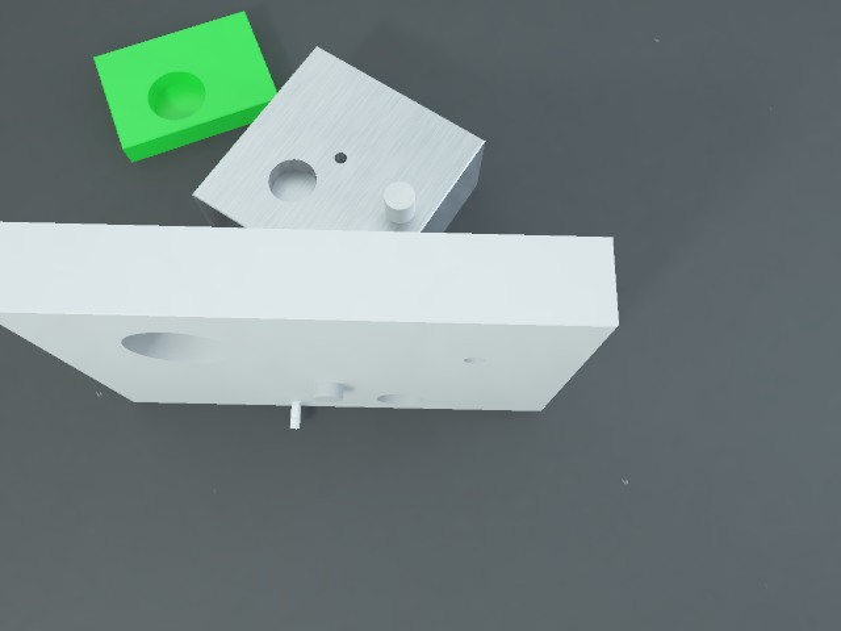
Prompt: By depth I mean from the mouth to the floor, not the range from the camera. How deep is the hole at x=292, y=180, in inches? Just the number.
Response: 0.4

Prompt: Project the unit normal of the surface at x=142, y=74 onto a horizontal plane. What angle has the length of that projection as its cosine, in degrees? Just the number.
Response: 90

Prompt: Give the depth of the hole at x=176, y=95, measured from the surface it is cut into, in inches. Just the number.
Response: 0.4

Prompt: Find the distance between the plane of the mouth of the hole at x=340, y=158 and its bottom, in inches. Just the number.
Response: 0.3

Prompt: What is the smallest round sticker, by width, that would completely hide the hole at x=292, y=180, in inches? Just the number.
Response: 0.9

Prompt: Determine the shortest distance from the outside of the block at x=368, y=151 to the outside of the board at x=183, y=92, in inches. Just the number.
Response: 0.5

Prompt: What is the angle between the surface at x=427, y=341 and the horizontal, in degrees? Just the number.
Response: 90

